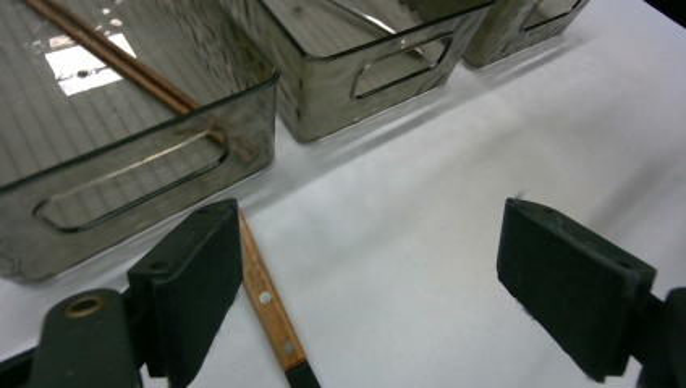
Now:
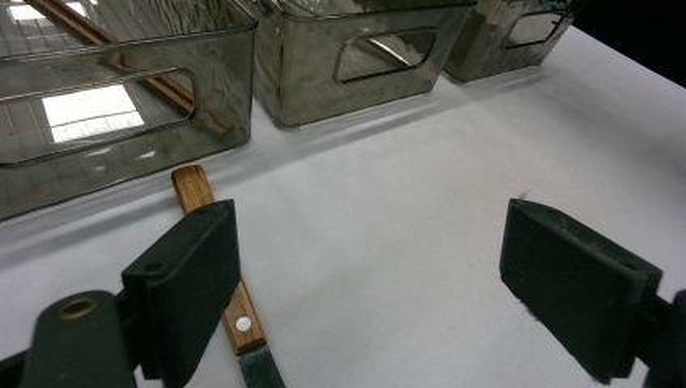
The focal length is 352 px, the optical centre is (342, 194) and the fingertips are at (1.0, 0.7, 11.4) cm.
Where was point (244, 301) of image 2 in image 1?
[285, 326]
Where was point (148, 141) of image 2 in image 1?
[189, 183]
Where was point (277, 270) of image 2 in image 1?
[309, 292]
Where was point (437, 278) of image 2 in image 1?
[448, 288]
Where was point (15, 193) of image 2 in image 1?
[85, 244]
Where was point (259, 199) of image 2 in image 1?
[288, 222]
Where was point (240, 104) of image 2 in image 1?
[265, 136]
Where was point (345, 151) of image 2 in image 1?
[363, 162]
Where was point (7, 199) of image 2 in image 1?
[76, 248]
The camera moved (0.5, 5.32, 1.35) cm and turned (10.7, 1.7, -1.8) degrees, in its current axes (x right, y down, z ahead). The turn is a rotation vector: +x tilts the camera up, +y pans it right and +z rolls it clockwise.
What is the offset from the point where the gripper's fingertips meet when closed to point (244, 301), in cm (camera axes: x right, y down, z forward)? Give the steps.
Match in image 1: (285, 326)
Lens distortion: small
Corrected for the turn = (285, 326) rotated by (-10.7, -1.7, 1.8) degrees = (263, 406)
Parallax in y = 406 - 301 = 105 px
Pixels from centre = 406 - 194 = 212 px
Depth = (focal length · move down - pixels from centre · move ahead) / parallax = (352 · 5.32 - 212 · 1.35) / 105 = (1872.64 - 286.2) / 105 = 1586.44 / 105 = 15.1 cm
Right of the camera = (x - centre x) · depth / focal length = (244 - 342) · 15.1 / 352 = -4.2 cm
Down from the camera = (y - centre y) · depth / focal length = (301 - 194) · 15.1 / 352 = 4.6 cm
From the fingertips = (right, down, depth) - fingertips = (-4.2, 4.6, 15.1) - (1.0, 0.7, 11.4) = (-5.2, 3.9, 3.7) cm
Is that point where the fingertips would close? no
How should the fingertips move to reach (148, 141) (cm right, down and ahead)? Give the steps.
Match in image 1: (189, 183)
Lens distortion: small
Corrected for the turn = (189, 183) rotated by (-10.7, -1.7, 1.8) degrees = (174, 244)
Parallax in y = 244 - 141 = 103 px
Pixels from centre = 244 - 194 = 50 px
Depth = (focal length · move down - pixels from centre · move ahead) / parallax = (352 · 5.32 - 50 · 1.35) / 103 = (1872.64 - 67.5) / 103 = 1805.14 / 103 = 17.5 cm
Right of the camera ≈ -9.8 cm
Down from the camera ≈ -2.7 cm
From the fingertips = (right, down, depth) - fingertips = (-9.8, -2.7, 17.5) - (1.0, 0.7, 11.4) = (-10.8, -3.4, 6.1) cm
Is that point where the fingertips would close? no
